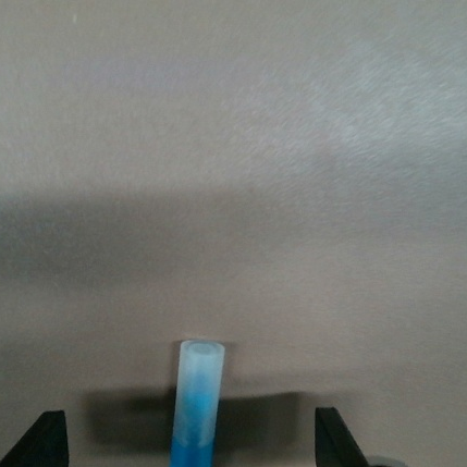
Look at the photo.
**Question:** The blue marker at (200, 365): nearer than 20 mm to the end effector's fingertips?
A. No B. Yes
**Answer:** A

